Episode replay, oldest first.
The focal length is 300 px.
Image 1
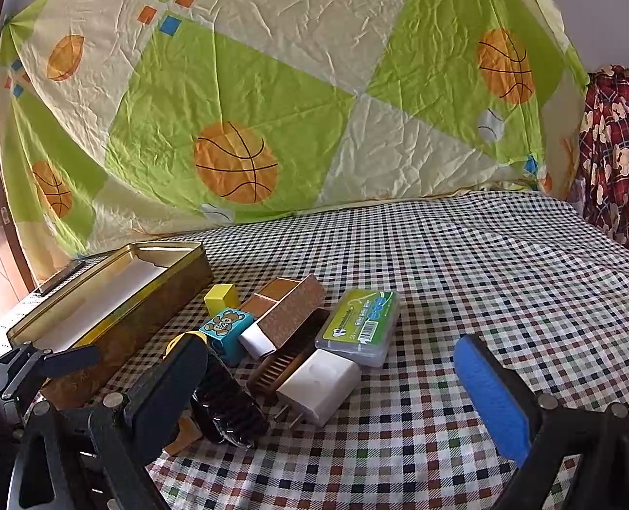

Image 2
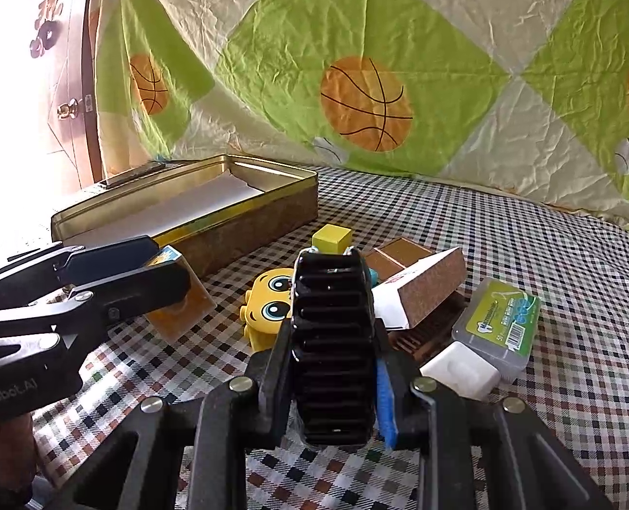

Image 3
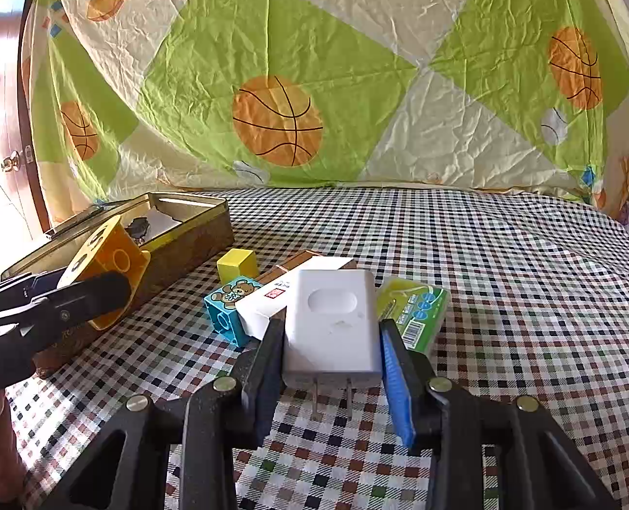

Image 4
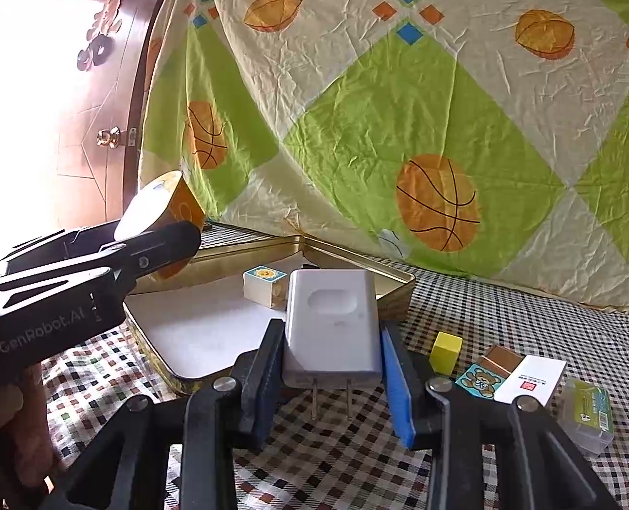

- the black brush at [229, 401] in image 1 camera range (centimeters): 15.6
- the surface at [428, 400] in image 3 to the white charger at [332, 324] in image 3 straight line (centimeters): 4.8
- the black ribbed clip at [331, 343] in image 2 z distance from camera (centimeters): 9.4
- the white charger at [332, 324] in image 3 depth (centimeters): 11.1
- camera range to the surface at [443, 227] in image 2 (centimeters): 33.3
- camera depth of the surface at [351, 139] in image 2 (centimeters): 47.3
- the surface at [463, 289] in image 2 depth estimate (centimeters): 23.0
